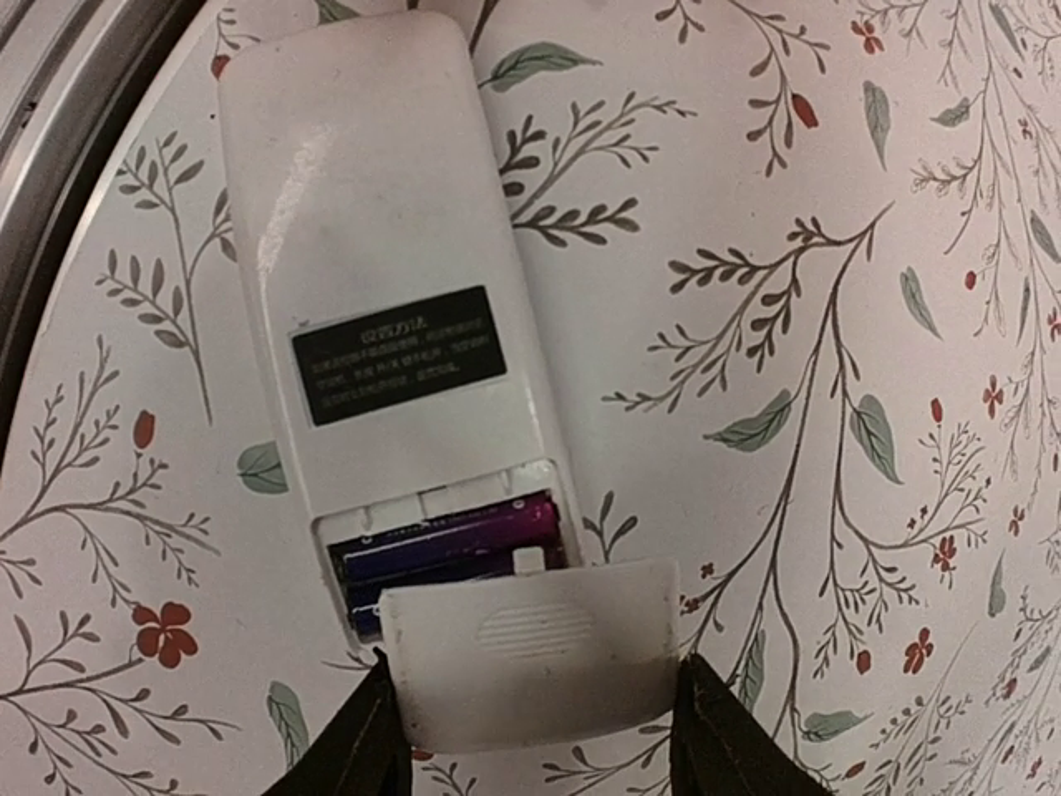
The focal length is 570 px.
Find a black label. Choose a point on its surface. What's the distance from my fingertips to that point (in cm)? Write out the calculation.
Where the fingertips would meet: pixel (540, 683), depth: about 9.3 cm
Black label: pixel (400, 355), depth: about 10.0 cm
Forward = object depth - fingertip depth = 10.0 - 9.3 = 0.7 cm
Right of the fingertips: about -2.5 cm
Down from the fingertips: about -5.9 cm
Total distance = sqrt(forward^2 + right^2 + down^2) = sqrt(0.7^2 + (-2.5)^2 + (-5.9)^2) = 6.4 cm
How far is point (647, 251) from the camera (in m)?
0.128
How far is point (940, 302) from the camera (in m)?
0.148
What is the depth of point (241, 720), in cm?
11.1
